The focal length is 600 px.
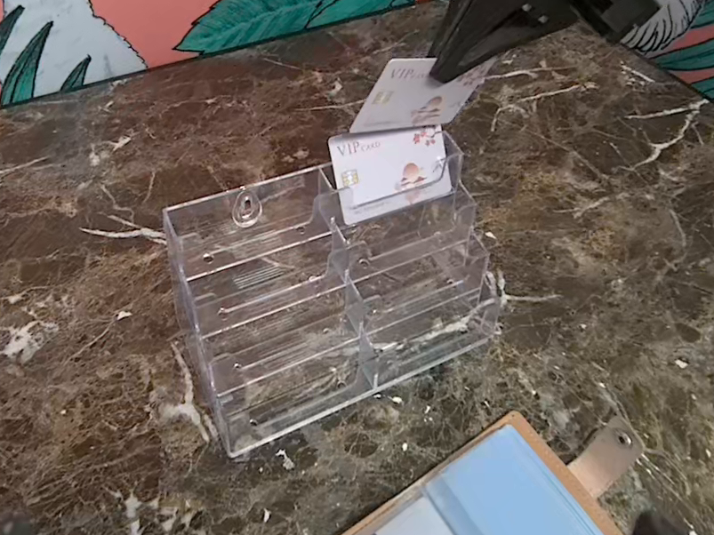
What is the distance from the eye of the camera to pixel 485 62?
349 mm

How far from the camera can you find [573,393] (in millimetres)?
420

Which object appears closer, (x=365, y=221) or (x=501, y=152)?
(x=365, y=221)

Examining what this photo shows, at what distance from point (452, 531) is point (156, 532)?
0.159 metres

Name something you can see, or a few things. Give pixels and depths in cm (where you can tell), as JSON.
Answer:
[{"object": "clear tiered rack", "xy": [300, 319]}, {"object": "whitish VIP card", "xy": [403, 99], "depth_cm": 34.5}]

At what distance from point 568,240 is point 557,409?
0.500ft

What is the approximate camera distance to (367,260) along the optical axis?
39.1 cm

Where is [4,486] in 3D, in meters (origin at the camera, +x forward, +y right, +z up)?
(0.332, -0.195, -0.111)

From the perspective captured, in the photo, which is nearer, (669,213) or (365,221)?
(365,221)

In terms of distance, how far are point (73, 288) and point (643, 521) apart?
0.400 metres

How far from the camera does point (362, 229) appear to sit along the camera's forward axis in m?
0.396

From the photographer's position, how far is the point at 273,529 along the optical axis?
34.0 cm

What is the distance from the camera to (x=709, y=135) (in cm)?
63.2

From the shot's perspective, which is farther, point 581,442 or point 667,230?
point 667,230

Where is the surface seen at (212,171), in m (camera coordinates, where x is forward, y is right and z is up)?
(0.502, -0.125, 0.079)

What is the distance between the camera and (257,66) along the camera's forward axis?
0.608 m

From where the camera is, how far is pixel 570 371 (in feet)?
1.412

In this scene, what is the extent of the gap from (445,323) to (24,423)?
0.278m
